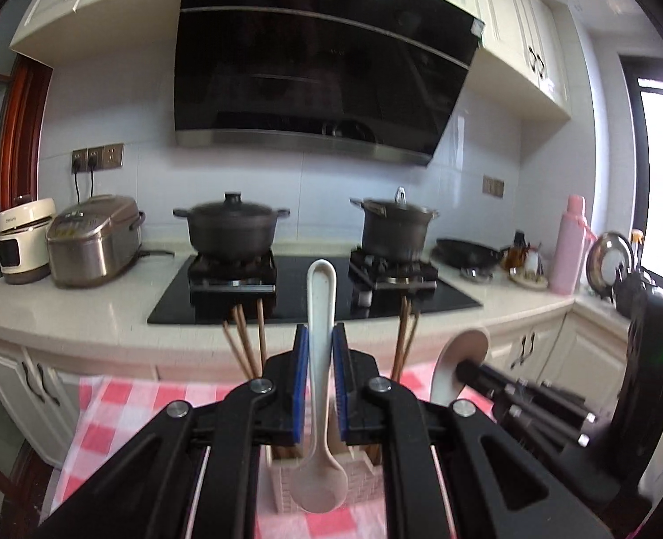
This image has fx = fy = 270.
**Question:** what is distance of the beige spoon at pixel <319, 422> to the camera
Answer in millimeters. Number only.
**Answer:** 111

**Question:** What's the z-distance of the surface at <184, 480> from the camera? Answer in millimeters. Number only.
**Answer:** 47

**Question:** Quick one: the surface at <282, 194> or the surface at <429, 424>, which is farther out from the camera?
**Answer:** surface at <282, 194>

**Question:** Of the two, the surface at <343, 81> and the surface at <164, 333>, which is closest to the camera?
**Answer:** surface at <164, 333>

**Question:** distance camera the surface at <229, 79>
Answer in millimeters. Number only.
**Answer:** 595

